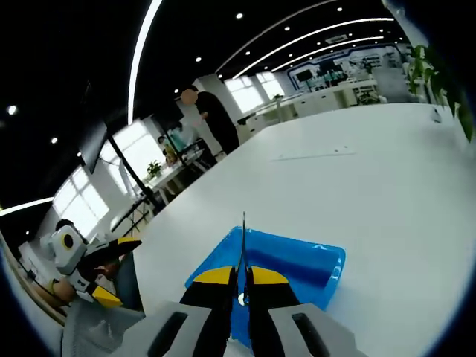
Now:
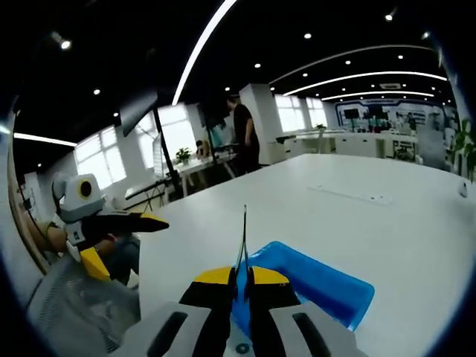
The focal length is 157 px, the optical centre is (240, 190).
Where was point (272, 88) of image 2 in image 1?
[220, 75]
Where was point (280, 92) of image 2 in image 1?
[229, 77]
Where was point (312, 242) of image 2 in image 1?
[282, 214]
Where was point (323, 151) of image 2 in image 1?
[285, 119]
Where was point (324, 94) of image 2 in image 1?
[273, 65]
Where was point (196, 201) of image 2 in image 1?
[177, 208]
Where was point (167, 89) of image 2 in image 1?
[119, 111]
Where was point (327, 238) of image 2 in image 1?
[297, 205]
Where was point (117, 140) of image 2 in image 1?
[88, 178]
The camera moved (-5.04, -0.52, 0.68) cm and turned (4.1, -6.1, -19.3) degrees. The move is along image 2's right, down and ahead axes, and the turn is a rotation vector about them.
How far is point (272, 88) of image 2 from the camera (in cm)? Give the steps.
Same point in image 1: (220, 75)
Lens distortion: too large to triangulate
Depth by eye ≈ 413.0 cm
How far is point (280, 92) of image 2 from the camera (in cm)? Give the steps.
Same point in image 1: (229, 77)
Lens distortion: too large to triangulate
Depth by eye ≈ 443.2 cm
